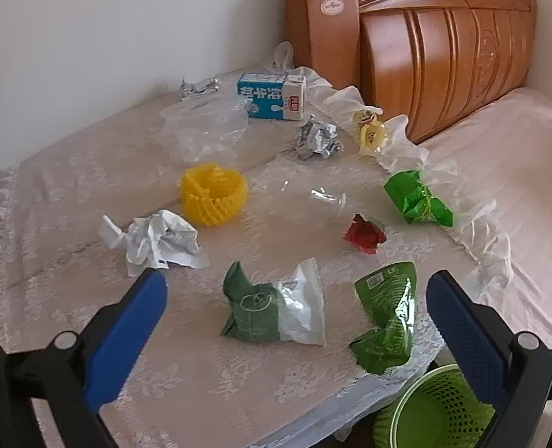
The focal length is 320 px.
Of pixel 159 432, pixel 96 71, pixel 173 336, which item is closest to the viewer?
pixel 159 432

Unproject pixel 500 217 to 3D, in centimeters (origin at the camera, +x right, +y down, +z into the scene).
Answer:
(63.1, -0.1, 73.8)

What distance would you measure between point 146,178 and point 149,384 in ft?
0.928

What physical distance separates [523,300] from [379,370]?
1.980 ft

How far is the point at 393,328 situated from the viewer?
0.266 meters

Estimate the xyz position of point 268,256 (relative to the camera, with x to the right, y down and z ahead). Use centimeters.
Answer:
(-0.8, 3.7, 35.6)

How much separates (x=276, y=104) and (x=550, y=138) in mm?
1258

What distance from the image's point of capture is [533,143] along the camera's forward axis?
918mm

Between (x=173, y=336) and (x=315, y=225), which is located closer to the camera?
(x=173, y=336)

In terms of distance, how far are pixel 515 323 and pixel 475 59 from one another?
82.1 centimetres

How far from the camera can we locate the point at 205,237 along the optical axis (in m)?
0.372

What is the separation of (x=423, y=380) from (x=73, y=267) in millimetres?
603

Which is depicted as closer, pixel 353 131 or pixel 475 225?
pixel 475 225

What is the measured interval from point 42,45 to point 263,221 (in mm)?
488

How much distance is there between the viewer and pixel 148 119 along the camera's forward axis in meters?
0.524

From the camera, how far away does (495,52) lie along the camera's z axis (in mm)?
840

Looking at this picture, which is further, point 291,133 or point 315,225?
point 291,133

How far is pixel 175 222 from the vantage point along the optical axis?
0.335 metres

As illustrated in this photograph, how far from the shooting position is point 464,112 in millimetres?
959

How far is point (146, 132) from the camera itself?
500 mm

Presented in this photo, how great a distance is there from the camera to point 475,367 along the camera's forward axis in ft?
0.238

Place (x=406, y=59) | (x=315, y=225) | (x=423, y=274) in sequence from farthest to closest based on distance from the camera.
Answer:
(x=406, y=59) > (x=315, y=225) > (x=423, y=274)

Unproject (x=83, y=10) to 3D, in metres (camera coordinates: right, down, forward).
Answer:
(-0.336, -0.345, 0.372)
